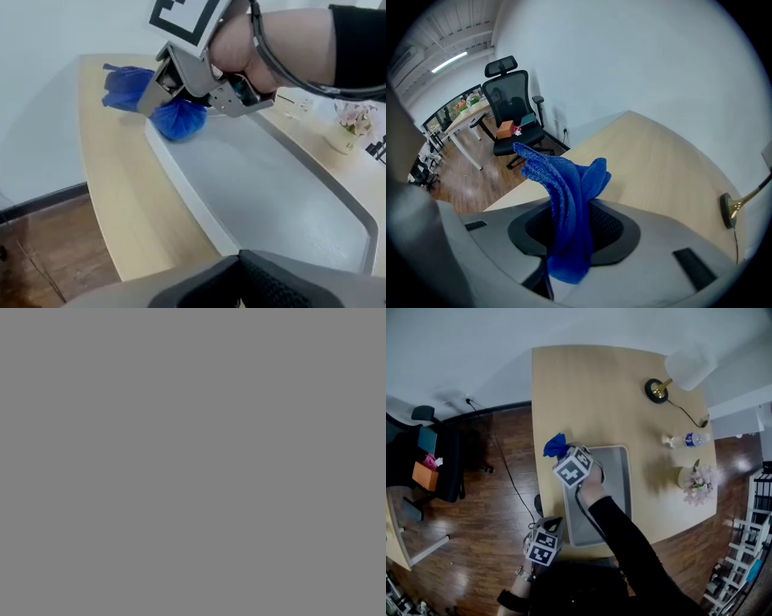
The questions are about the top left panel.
Tell me the distance from the camera to the cloth seen at <179, 121>. Approximately 0.231 m
Kindly provide the distance between the spot at <299, 60> and the spot at <206, 210>. Approximately 0.151 m
How much distance lies between the cloth seen at <179, 121> and the spot at <266, 150>, point to point? Approximately 0.166 m
Guess how far the spot at <266, 150> is from the lens. Approximately 0.285 m
Order the spot at <329, 204> and the spot at <302, 60> by distance to the camera: which is closest? The spot at <302, 60>
Is the spot at <323, 199> farther from the camera than the spot at <299, 60>, or is it the other way around? The spot at <323, 199>
